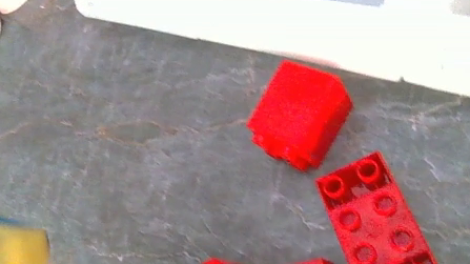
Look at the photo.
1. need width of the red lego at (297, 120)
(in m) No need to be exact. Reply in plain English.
0.04 m wide.
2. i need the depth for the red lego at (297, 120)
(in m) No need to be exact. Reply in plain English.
It's roughly 0.19 m from the lens.
